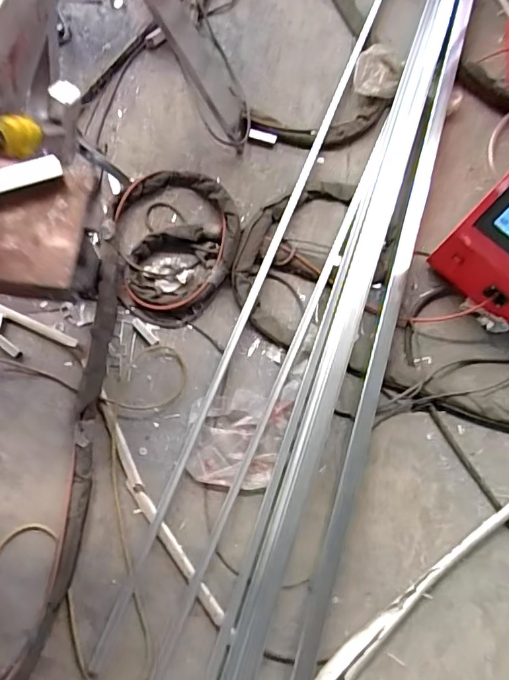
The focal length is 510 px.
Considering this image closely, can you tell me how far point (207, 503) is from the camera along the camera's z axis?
110.2cm

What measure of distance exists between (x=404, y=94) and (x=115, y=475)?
1.21 metres

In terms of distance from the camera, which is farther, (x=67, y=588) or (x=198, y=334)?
(x=198, y=334)

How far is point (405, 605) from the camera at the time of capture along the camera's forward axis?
42.14 inches

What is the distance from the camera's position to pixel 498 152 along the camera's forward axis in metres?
1.40

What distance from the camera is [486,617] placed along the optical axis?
1.09m

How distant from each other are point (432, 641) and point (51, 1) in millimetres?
1351

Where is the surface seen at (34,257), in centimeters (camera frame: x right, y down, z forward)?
(-23.8, -8.9, 54.1)

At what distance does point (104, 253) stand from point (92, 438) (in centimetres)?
43.5

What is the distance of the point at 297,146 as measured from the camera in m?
1.35

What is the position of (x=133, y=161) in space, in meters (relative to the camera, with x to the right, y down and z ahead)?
(-0.323, -0.478, 1.336)

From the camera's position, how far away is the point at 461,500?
115.9 cm

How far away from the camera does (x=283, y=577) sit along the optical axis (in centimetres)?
108.4

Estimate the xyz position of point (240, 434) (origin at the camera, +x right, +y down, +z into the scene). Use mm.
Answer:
(-33, 210, 1142)

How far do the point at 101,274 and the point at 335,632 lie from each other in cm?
92.6

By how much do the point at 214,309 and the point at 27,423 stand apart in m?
0.49

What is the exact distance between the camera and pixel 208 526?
3.570 feet

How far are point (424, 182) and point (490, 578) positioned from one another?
938mm

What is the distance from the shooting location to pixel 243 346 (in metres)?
1.20

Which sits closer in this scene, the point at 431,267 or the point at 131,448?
the point at 131,448
